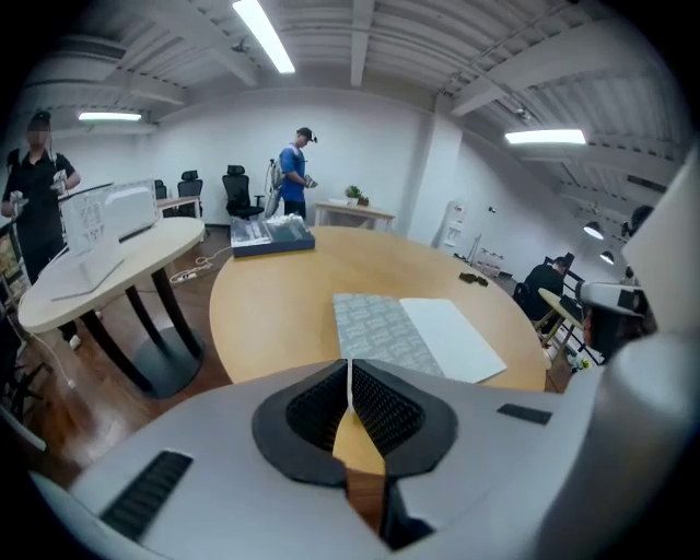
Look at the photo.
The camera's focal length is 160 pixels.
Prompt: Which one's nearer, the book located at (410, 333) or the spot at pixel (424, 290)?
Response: The book located at (410, 333).

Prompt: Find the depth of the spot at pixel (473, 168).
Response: 239.1 centimetres.

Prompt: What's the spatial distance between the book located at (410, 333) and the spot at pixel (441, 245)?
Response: 315.9 centimetres.

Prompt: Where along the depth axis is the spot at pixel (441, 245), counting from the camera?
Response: 288.0 centimetres.

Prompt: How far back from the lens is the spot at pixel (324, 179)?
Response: 254.0 centimetres.

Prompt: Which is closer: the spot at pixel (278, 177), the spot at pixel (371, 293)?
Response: The spot at pixel (371, 293).

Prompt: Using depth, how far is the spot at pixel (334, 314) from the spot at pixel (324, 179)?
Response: 288.3 centimetres.

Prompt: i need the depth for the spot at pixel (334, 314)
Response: 29.4 centimetres.

